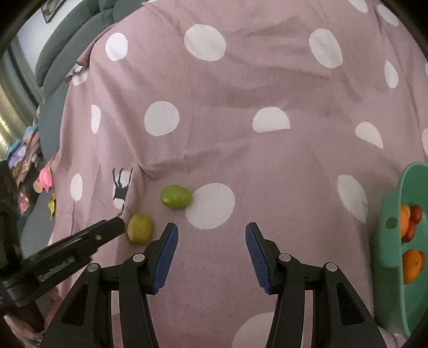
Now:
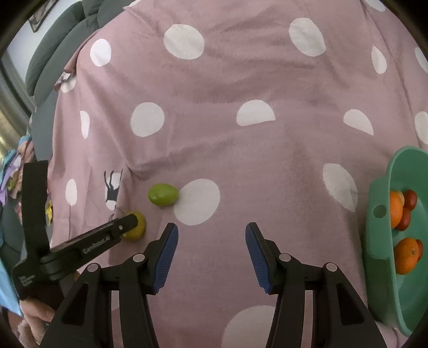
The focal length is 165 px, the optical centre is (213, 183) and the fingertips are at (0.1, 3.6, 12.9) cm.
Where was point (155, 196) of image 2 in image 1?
[166, 198]
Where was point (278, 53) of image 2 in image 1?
[297, 62]
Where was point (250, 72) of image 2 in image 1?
[269, 79]
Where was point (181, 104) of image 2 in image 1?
[197, 106]
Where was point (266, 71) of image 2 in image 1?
[284, 79]
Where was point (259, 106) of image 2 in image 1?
[275, 114]
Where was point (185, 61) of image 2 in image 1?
[205, 63]
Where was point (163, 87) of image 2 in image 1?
[180, 87]
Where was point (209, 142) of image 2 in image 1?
[225, 146]
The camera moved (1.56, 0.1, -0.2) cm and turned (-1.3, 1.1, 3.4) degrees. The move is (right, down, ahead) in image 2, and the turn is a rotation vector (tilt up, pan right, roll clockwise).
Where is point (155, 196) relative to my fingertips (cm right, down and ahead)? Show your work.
In image 1: (166, 198)
Lens distortion: too large to triangulate
Estimated depth ≈ 21.7 cm
Right of the camera ≈ -8.0 cm
Down from the camera ≈ 1.8 cm
From the fingertips = (right, down, depth) - fingertips = (-8.0, 1.8, 21.7) - (0.1, 3.6, 12.9) = (-8.1, -1.8, 8.8) cm
Between the fingers? no
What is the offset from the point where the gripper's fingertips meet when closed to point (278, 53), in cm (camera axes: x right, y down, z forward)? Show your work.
In image 1: (297, 62)
Lens distortion: too large to triangulate
Estimated depth ≈ 18.0 cm
Right of the camera ≈ 10.0 cm
Down from the camera ≈ -19.9 cm
From the fingertips = (right, down, depth) - fingertips = (10.0, -19.9, 18.0) - (0.1, 3.6, 12.9) = (9.9, -23.5, 5.1) cm
Between the fingers? no
